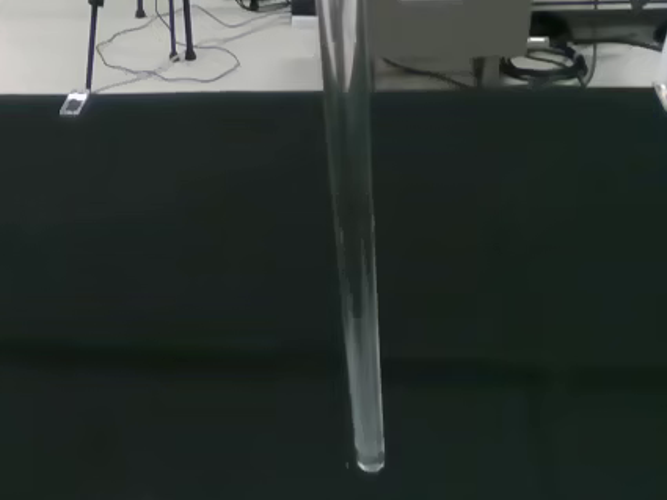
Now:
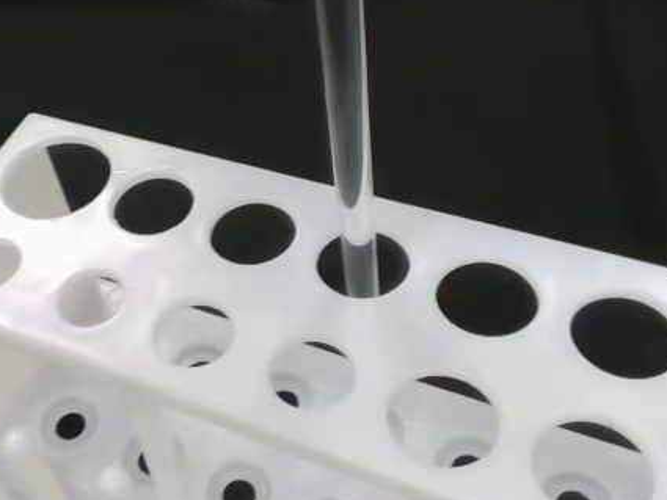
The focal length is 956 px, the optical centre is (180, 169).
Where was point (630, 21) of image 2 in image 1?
[557, 418]
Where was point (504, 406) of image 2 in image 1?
out of view
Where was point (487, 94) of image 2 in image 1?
[451, 478]
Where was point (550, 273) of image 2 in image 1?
out of view
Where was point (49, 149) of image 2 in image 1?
out of view
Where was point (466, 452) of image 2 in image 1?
out of view
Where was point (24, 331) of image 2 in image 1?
out of view
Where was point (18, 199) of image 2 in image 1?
out of view
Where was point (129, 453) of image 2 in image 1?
out of view
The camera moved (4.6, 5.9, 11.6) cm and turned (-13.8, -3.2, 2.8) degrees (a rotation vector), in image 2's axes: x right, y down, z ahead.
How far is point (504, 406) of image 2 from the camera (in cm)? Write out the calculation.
In image 1: out of view, so can't triangulate
Estimated depth ≈ 19.5 cm
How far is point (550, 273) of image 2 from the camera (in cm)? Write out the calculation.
In image 1: out of view, so can't triangulate
Estimated depth ≈ 21.8 cm
